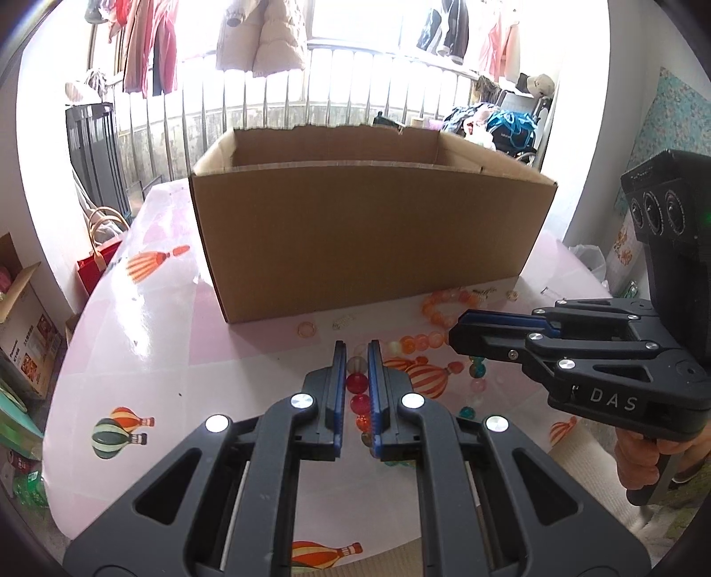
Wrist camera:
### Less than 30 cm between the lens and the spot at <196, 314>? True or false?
true

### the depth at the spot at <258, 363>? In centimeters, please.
16.6

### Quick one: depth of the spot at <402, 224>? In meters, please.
0.173

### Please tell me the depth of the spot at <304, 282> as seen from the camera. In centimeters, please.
18.3

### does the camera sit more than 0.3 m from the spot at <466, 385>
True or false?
false

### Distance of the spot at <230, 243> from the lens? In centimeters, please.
14.6

